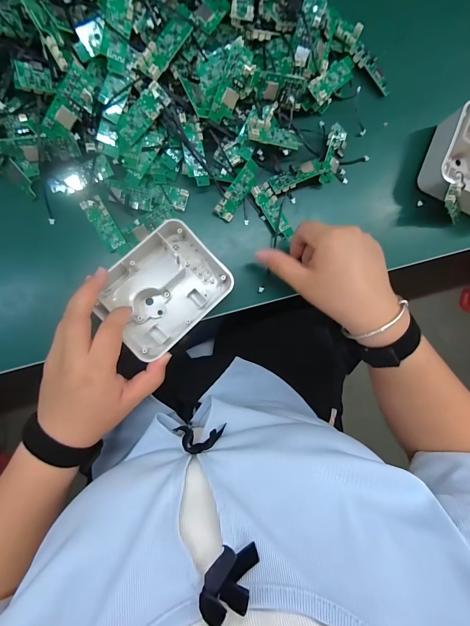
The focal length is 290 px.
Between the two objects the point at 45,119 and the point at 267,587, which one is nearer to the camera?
the point at 267,587

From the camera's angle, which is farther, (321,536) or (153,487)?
(153,487)

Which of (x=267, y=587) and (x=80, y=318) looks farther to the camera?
(x=80, y=318)

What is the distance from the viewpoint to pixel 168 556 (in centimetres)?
18.6

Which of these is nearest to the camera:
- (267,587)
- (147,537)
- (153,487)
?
(267,587)

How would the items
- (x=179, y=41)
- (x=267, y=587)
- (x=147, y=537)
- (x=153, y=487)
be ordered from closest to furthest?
(x=267, y=587)
(x=147, y=537)
(x=153, y=487)
(x=179, y=41)

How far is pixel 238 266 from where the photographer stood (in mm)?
350

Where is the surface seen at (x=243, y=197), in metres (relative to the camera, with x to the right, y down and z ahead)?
(0.010, -0.136, 0.339)

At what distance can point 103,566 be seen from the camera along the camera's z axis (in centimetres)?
18.6

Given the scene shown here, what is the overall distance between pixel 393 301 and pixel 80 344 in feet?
0.939

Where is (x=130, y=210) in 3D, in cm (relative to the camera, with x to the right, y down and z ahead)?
(-11.7, -11.4, 32.1)

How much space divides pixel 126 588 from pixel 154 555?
0.069 feet

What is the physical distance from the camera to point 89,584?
180mm

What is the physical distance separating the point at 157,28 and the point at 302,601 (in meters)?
0.460

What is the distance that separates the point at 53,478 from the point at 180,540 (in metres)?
0.168

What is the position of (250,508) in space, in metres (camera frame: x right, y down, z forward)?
(0.011, 0.137, 0.204)

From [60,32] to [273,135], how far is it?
22.0 centimetres

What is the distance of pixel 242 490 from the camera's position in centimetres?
21.5

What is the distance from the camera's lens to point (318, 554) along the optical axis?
179 mm

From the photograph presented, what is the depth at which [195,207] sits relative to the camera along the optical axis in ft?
1.113

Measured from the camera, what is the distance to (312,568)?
0.570 feet

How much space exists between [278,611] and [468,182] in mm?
488

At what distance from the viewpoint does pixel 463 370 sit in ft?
4.147
